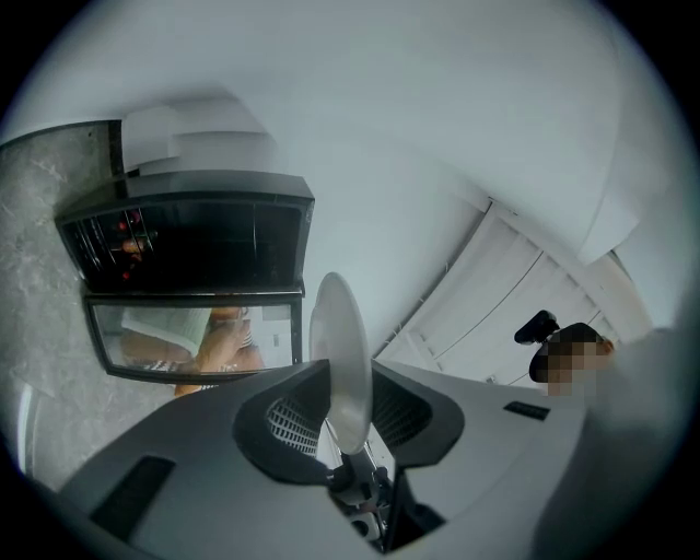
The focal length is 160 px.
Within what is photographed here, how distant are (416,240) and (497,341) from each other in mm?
1266

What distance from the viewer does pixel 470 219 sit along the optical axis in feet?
4.180

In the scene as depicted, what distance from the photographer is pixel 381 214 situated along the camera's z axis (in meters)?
1.007

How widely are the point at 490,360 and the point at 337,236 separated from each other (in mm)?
1830

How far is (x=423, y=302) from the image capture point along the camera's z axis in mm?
1942

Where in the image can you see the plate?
[338,361]

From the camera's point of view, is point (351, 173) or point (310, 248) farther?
point (310, 248)

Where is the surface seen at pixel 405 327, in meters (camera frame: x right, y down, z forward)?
(0.755, 0.671, 2.186)

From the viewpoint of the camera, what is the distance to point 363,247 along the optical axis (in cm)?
114.9

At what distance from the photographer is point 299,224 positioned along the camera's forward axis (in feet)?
1.445

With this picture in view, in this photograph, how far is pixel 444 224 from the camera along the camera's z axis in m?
1.229

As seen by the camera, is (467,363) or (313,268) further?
(467,363)

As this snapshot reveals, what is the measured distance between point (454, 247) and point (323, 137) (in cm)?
149.2

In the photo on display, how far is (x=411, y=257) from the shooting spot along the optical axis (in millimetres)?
1384

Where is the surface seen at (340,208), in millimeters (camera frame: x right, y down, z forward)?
(-58, -407, 896)

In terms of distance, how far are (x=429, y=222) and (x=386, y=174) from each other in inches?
21.77

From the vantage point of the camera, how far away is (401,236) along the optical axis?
1188mm

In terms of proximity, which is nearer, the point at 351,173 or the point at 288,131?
the point at 288,131
